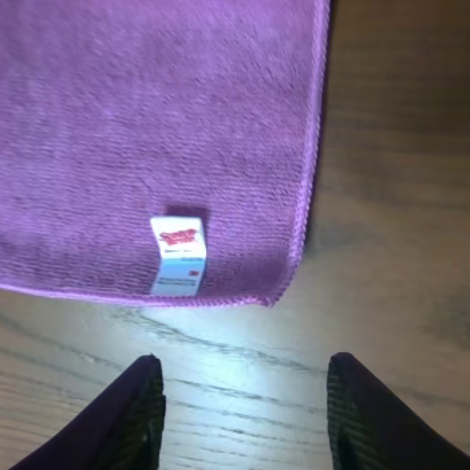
Which side of the photo is the cloth @ (43, 115) on, right or left? Answer: left
Pushing it away from the image centre, which direction does the cloth @ (43, 115) go: right or left? Answer: left
